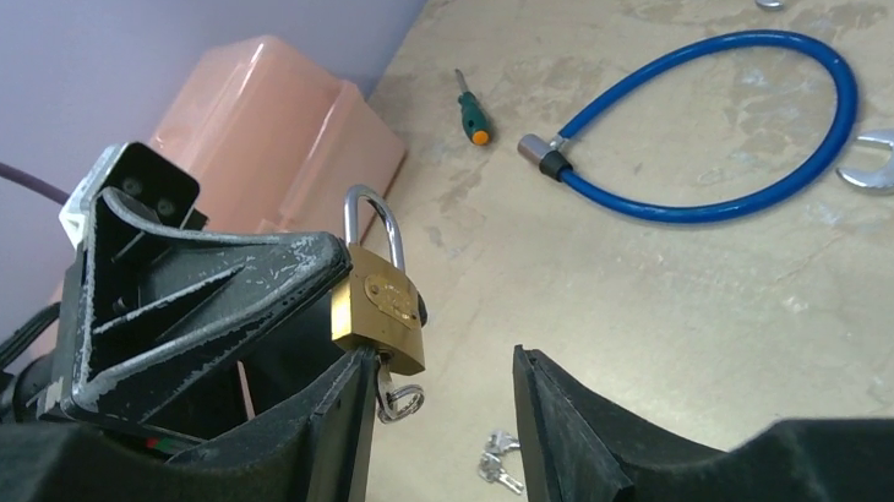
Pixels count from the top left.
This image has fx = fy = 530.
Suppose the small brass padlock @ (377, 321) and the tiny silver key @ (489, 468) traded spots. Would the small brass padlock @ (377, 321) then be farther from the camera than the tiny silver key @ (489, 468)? yes
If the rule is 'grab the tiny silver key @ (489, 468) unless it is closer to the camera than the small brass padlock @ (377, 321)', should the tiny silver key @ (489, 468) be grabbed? yes
